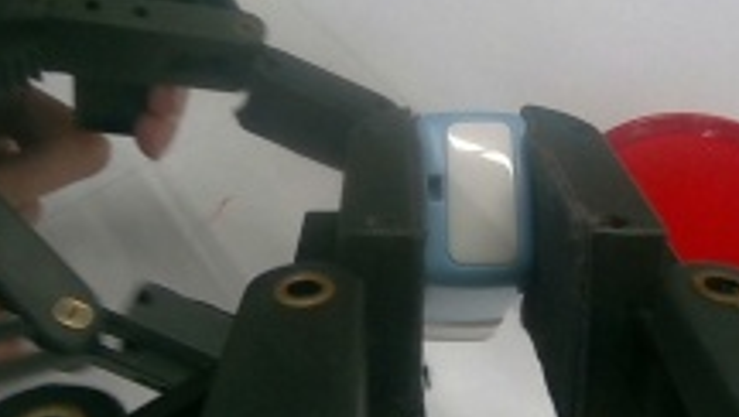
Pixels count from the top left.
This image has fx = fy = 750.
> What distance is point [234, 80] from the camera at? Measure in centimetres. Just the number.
17.2
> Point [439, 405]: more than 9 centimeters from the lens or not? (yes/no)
Yes.
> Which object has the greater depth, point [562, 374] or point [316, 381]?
point [562, 374]
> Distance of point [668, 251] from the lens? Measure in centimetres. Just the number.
7.4
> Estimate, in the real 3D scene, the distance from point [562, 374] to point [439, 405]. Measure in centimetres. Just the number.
13.3
